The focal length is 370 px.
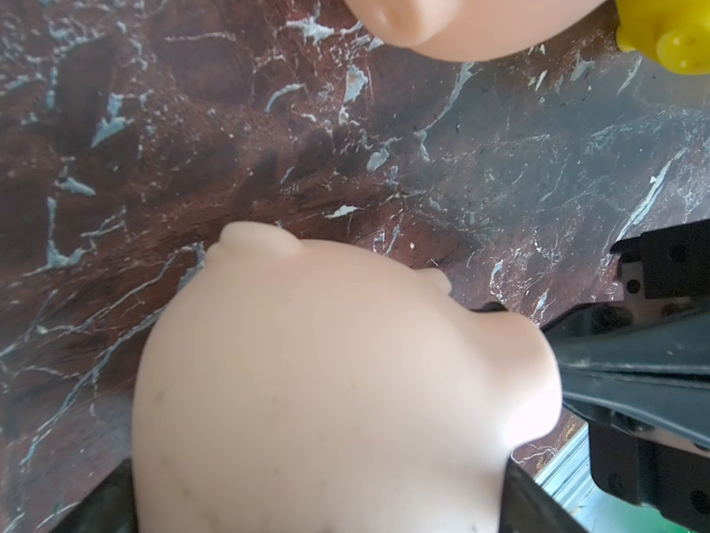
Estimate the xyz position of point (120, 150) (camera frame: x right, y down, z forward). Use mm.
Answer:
(-76, -35, 111)

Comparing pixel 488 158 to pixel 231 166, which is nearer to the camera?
pixel 231 166

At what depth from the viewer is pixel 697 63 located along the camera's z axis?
8.11 inches

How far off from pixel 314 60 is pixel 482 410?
126 millimetres

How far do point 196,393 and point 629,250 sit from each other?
186 mm

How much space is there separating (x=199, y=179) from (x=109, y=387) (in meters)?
0.078

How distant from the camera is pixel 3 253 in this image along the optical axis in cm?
9.9

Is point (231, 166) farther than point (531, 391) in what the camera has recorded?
Yes

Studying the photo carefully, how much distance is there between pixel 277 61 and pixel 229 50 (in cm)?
1.8

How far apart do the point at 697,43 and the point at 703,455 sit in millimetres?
175

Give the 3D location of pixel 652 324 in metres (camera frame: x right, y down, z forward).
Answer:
(0.084, 0.015, 0.117)

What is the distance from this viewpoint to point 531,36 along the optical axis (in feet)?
0.352

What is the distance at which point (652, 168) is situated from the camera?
328 mm

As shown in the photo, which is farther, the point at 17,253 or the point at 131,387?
the point at 131,387

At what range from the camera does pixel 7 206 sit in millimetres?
97

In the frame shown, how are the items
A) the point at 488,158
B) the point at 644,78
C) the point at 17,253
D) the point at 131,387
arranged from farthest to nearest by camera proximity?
the point at 644,78, the point at 488,158, the point at 131,387, the point at 17,253

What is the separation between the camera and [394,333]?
0.261 feet

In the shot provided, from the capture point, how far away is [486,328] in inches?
3.64

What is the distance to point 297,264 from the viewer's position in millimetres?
87

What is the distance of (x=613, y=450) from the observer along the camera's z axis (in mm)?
161

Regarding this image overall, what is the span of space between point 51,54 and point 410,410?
0.129m

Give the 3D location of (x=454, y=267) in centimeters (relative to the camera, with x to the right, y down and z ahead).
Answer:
(5.5, 0.0, 21.9)

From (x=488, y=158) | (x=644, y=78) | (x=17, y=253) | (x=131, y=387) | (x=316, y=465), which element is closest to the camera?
(x=316, y=465)
